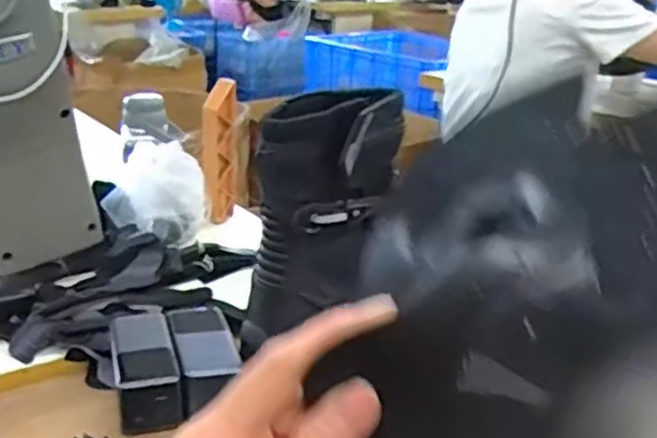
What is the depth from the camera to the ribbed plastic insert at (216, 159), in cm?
105.5
